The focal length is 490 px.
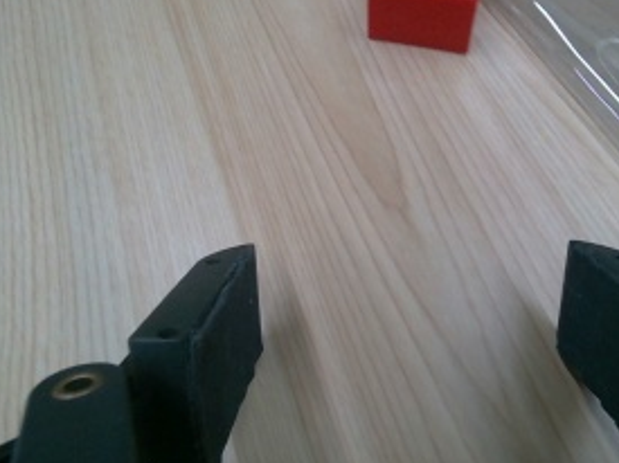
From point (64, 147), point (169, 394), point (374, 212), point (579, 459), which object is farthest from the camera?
point (64, 147)

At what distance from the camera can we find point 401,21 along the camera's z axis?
14.3cm

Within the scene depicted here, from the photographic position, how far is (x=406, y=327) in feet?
0.345

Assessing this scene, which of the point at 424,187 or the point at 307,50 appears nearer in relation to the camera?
the point at 424,187

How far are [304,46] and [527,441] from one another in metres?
0.125

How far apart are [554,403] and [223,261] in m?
0.071

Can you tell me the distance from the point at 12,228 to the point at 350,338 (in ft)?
0.294

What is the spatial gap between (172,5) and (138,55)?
0.024m

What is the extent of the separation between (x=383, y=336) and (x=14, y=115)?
124 millimetres

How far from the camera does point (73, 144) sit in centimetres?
14.3

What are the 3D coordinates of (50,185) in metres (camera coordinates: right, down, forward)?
(-0.067, -0.012, 0.137)

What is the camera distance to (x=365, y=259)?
0.114m

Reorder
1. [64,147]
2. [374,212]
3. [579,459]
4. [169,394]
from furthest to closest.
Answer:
[64,147] → [374,212] → [579,459] → [169,394]

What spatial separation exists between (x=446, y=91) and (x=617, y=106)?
0.157ft

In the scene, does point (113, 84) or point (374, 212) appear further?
point (113, 84)

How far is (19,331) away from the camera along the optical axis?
116mm

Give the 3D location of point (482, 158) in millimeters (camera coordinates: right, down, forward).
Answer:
(46, -19, 125)

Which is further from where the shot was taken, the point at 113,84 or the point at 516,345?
the point at 113,84

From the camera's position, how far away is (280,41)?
0.156 meters

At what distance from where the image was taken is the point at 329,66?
0.148 metres

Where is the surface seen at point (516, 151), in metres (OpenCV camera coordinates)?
(0.055, -0.021, 0.124)

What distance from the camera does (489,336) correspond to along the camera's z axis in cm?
10.2

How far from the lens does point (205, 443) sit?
0.219 feet
